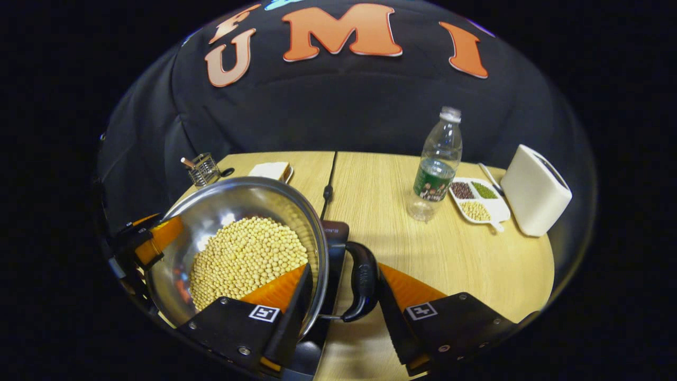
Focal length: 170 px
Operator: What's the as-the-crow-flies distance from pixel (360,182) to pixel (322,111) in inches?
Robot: Around 12 inches.
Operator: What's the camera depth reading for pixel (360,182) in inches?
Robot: About 16 inches.
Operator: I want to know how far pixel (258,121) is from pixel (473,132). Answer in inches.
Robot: Somewhere around 30 inches.
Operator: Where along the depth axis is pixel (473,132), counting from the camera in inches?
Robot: The depth is 17 inches.
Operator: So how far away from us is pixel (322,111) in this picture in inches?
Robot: Estimated at 19 inches.
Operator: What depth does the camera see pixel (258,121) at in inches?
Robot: Maybe 20 inches.
